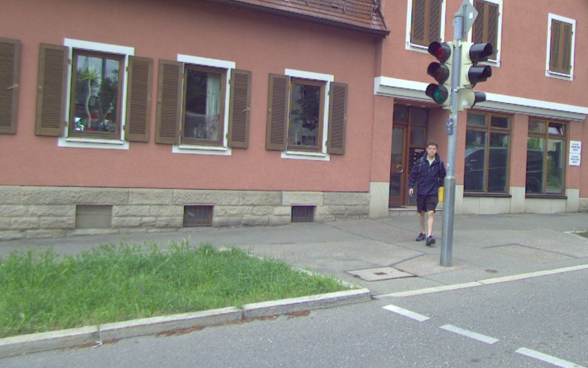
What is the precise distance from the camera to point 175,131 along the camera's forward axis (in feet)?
30.9

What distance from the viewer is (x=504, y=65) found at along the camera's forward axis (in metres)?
12.5

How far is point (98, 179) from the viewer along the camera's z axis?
29.2 feet

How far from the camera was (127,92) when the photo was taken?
893 cm

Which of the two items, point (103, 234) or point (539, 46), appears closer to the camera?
point (103, 234)

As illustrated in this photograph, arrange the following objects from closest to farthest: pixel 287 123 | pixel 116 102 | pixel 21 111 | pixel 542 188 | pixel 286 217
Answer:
1. pixel 21 111
2. pixel 116 102
3. pixel 286 217
4. pixel 287 123
5. pixel 542 188

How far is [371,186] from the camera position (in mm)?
11276

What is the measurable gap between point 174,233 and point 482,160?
329 inches

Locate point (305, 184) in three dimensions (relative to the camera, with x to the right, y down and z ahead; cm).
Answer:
(27, 0, 1062)

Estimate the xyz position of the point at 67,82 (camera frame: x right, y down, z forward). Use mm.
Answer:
(-3983, -1721, 8720)

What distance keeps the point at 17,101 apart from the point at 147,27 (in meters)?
2.51

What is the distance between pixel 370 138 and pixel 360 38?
219 centimetres

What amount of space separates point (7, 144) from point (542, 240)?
30.1ft

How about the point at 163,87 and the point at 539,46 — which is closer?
the point at 163,87

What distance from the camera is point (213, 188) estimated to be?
9.72 m

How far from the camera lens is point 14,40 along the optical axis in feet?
26.7

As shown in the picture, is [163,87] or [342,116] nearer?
[163,87]

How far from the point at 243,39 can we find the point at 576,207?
10.9m

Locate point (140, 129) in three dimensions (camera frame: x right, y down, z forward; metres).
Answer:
(-2.82, -0.98, 9.10)

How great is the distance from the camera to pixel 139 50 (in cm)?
898

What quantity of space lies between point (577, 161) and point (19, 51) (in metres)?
14.6

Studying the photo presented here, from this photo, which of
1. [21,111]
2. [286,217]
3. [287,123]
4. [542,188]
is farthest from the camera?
[542,188]

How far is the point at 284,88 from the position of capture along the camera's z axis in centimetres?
1019
